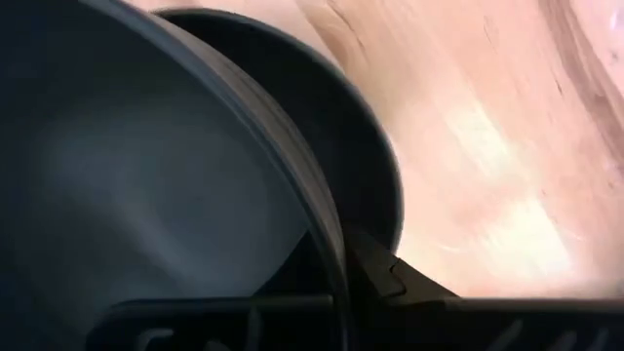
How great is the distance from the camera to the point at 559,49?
14.0cm

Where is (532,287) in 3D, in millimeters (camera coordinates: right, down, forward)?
(143, 70, 200)

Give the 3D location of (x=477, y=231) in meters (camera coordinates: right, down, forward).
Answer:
(0.101, 0.033, 0.190)

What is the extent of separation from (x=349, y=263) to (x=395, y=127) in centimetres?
11.0

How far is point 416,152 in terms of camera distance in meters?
0.17

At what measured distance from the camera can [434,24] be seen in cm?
14.6

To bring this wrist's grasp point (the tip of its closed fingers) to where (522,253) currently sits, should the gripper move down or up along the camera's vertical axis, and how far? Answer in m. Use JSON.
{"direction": "down", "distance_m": 0.027}

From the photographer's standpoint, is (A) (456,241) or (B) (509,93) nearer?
(B) (509,93)

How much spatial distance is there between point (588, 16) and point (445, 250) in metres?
0.14

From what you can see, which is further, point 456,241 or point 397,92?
point 456,241

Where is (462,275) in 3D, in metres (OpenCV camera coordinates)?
(0.101, 0.064, 0.207)

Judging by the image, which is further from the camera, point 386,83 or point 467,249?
point 467,249

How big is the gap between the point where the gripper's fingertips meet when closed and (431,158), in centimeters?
9.2

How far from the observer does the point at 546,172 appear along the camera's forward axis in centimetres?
16.6

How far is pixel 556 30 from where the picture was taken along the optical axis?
0.14 m

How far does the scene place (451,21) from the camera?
144 mm

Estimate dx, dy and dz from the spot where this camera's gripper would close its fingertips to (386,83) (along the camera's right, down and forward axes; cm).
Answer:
(2.9, -6.7, 5.3)

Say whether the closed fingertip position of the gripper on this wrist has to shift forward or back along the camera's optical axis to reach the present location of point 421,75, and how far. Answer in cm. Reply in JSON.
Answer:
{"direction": "forward", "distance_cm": 4.7}

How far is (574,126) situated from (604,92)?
0.058 feet

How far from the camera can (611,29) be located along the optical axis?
133mm

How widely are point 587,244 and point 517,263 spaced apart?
37 millimetres

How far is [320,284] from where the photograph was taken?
0.06m

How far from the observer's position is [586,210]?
0.560 feet

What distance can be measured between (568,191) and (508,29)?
0.306 ft
